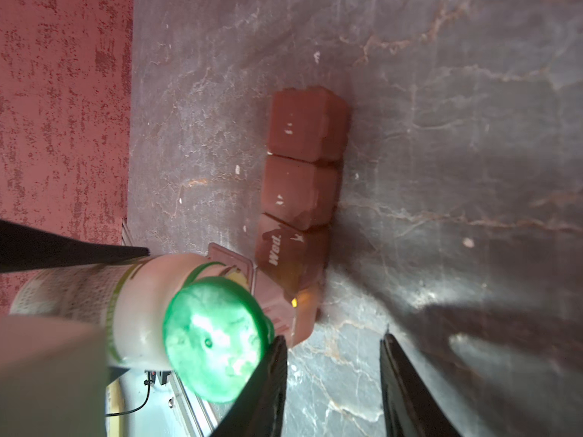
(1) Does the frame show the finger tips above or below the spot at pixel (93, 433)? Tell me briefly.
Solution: The finger tips appear above the spot at pixel (93, 433) in the frame.
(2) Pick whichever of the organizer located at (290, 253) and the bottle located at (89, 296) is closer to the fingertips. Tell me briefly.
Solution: The organizer is closer.
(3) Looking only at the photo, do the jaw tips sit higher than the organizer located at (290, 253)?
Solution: No.
